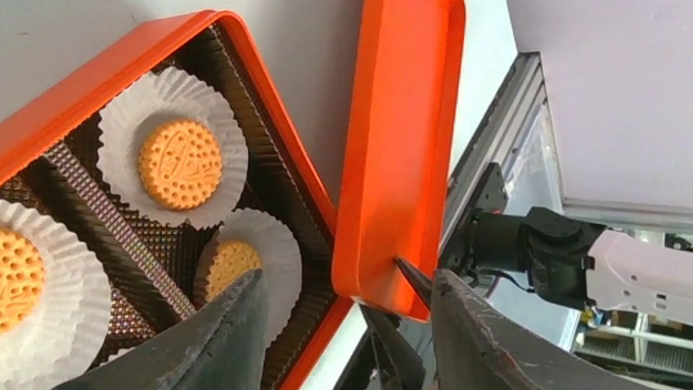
**Question:** If this photo were printed on thin paper and viewed through the back against a light, would the lid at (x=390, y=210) appear to the left or right of the white paper cup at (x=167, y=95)?
[a] right [b] left
**Answer:** b

**Question:** A gripper starting at the camera moves straight at a fixed speed. Which of the lid or the white paper cup takes less time to reach?
[a] the lid [b] the white paper cup
**Answer:** b

**Question:** After swapping the white paper cup with the lid, is the white paper cup on the right or left side of the lid, as seen by the camera?
[a] right [b] left
**Answer:** a

**Question:** If a cord tied at the lens exactly reached the lid, would it be too short for the white paper cup?
[a] no [b] yes
**Answer:** a

